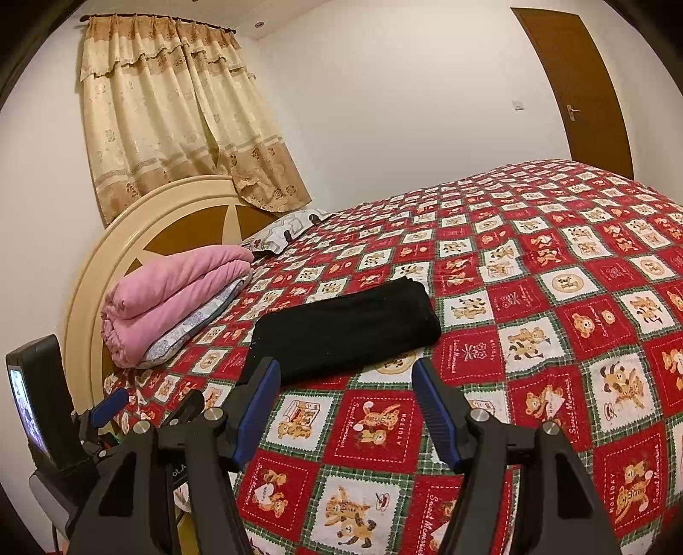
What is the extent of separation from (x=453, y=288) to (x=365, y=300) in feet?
0.489

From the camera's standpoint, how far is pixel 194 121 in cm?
107.7

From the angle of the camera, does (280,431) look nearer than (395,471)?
No

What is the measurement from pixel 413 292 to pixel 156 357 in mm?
594

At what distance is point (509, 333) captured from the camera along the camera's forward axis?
0.893ft

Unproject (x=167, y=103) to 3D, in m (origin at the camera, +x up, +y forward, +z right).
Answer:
(1.057, 0.902, -0.981)

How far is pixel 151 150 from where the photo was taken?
88.0 centimetres

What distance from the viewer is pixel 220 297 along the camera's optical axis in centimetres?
75.6

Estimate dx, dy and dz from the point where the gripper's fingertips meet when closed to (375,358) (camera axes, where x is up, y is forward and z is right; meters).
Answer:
(-0.041, 0.180, 0.036)

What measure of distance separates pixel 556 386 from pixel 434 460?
0.135 metres

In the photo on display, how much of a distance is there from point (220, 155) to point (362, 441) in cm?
158.7

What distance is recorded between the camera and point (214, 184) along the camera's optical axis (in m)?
1.197

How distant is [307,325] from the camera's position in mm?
388

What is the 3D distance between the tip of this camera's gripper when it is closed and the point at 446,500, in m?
0.150

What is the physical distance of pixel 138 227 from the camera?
81.6cm

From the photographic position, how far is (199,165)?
1.160 m

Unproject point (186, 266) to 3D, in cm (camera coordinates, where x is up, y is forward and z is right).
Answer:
(8.3, 67.4, -46.8)

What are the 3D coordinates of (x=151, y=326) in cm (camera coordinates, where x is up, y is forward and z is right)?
(-8.3, 53.9, -49.6)

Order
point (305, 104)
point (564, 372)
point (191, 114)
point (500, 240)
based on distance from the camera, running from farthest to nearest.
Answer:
point (305, 104) → point (191, 114) → point (500, 240) → point (564, 372)

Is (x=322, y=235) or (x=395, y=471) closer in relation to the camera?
(x=395, y=471)

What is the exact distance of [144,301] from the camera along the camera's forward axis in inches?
21.04

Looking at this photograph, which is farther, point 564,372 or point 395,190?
point 395,190

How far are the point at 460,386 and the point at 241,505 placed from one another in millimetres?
276

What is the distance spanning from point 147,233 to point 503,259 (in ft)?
3.994

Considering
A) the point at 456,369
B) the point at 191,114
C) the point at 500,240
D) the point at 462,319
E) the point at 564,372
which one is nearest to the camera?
the point at 564,372

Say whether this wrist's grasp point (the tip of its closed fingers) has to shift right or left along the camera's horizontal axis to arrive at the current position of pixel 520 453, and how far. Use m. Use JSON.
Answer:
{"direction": "right", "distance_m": 0.056}

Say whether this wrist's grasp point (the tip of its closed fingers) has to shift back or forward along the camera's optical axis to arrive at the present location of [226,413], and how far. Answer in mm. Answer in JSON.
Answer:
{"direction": "back", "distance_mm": 51}
